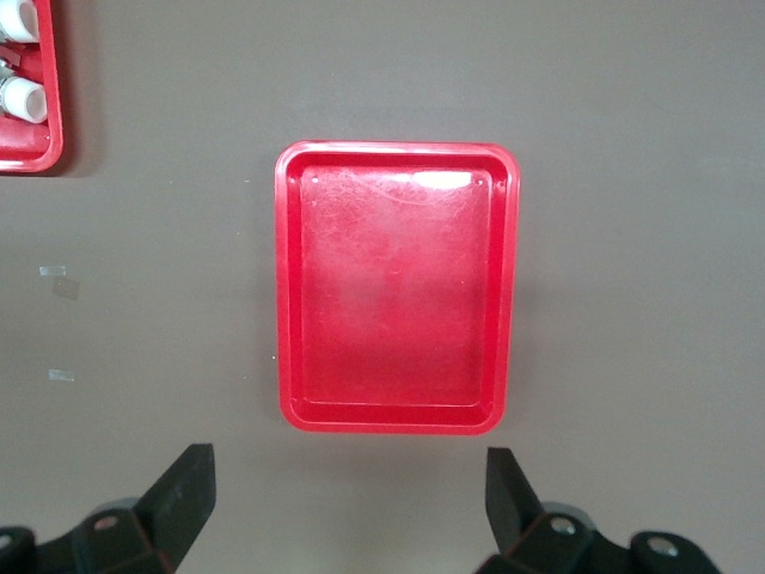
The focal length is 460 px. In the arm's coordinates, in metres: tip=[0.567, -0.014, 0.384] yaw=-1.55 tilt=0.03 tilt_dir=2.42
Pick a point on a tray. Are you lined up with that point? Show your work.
Tray: pixel (397, 299)
Where the gripper would land: (380, 293)
Gap right in the picture: about 0.020 m
Gap up in the picture: about -0.007 m
Picture right, in the arm's axes = (cos(yaw), sin(yaw)) = (cos(-1.55), sin(-1.55)) = (0.021, -1.000)
Picture up, in the arm's axes = (-sin(yaw), cos(yaw)) = (1.000, 0.021)
Move = gap right * picture right + gap up * picture up = 0.020 * (0.021, -1.000) + (-0.007) * (1.000, 0.021) = (-0.007, -0.020) m
Target = tip + move = (0.567, -0.014) + (-0.007, -0.020) = (0.560, -0.034) m
Distance to move = sqrt((-0.007)^2 + (-0.020)^2) = 0.021 m
Lined up (within 0.02 m)? 0.021 >= 0.02, so no
